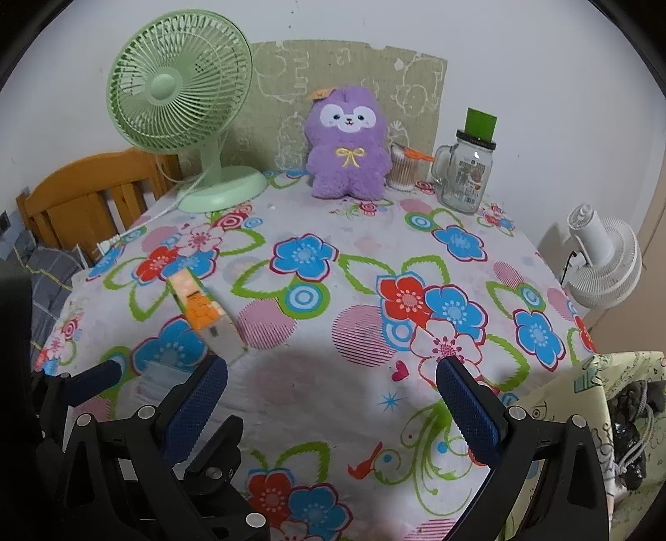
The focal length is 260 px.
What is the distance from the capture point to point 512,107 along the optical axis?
1.147 ft

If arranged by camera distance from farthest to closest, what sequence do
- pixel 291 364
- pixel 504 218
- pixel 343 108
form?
1. pixel 504 218
2. pixel 343 108
3. pixel 291 364

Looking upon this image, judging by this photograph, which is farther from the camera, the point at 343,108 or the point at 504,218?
the point at 504,218

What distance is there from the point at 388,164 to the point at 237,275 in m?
0.297

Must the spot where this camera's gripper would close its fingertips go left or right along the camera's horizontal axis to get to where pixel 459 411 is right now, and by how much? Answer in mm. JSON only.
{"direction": "right", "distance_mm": 50}

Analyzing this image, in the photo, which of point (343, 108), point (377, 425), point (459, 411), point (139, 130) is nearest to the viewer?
point (459, 411)

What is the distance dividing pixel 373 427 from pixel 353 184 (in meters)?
0.339

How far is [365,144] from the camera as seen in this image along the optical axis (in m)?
0.354

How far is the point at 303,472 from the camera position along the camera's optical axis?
0.133 m

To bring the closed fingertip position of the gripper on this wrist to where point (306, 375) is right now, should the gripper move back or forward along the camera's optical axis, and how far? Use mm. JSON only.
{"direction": "forward", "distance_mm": 57}

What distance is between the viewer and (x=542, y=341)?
20.9cm

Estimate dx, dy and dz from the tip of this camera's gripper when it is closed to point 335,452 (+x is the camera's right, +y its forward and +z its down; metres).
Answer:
(0.002, 0.016, 0.075)

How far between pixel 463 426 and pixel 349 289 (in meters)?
0.185

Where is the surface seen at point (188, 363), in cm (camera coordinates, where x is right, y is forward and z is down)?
(-11.9, 18.4, 6.5)

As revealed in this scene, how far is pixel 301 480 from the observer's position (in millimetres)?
129

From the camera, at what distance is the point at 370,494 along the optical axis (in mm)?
123

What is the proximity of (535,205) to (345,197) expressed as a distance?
544mm

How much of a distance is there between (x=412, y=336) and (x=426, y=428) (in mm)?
84

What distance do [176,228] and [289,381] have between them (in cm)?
29.4

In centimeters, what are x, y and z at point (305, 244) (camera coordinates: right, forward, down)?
(-3.0, 30.3, -4.9)

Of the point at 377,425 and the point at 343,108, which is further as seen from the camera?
the point at 343,108

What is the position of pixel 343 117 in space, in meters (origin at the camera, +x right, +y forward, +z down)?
(0.020, 0.348, -0.269)

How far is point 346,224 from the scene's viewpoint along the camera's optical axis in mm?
342

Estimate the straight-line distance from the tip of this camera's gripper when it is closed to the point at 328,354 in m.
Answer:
0.074

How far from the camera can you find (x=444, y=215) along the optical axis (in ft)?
1.266

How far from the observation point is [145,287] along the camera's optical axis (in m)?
0.240
